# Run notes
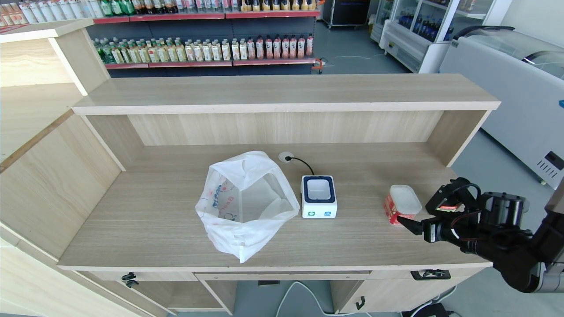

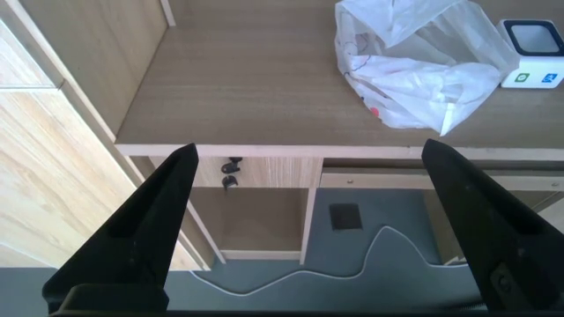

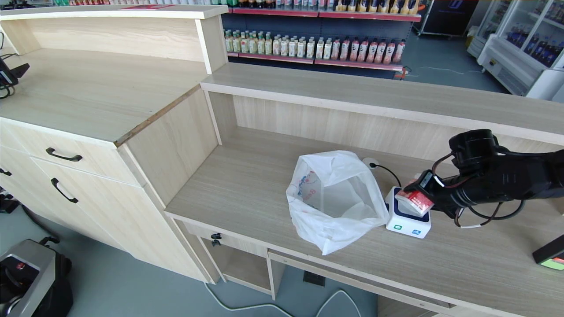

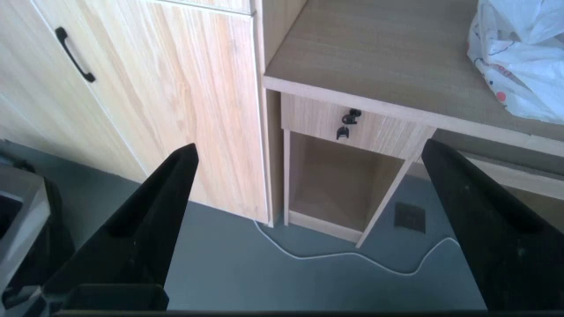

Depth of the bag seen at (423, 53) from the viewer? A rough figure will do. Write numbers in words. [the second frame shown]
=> Fifty-three centimetres
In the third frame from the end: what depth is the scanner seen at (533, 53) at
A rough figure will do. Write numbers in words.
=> Forty-six centimetres
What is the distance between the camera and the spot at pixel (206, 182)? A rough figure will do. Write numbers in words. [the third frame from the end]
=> Fifty-three centimetres
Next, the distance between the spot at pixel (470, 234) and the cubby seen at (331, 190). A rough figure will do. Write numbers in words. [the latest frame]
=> Ninety-four centimetres
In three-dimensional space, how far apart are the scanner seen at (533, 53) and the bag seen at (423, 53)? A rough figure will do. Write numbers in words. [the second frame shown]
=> Sixteen centimetres
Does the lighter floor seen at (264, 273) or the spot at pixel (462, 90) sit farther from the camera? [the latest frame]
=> The lighter floor seen at (264, 273)
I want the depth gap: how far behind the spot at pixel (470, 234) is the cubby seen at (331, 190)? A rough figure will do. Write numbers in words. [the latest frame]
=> Ninety-four centimetres
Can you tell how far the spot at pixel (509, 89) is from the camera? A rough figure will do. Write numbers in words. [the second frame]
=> Fifty centimetres
